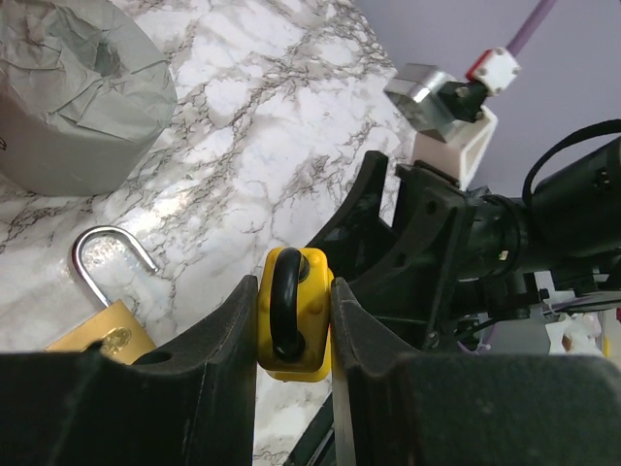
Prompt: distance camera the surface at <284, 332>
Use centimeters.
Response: 11.7

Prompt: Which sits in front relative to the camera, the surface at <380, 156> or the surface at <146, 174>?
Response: surface at <380, 156>

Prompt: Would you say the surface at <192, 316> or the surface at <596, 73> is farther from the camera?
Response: surface at <596, 73>

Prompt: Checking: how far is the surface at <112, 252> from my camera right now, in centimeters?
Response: 31.8

